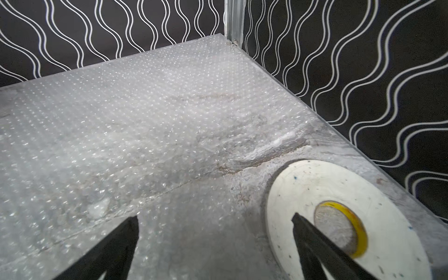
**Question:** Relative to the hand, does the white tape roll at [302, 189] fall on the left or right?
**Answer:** Right

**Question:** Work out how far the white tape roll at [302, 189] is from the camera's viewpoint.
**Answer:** 0.16 meters

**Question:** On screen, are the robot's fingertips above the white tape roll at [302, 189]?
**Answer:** No

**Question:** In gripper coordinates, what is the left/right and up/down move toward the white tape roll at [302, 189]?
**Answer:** Right by 0.09 meters and down by 0.03 meters

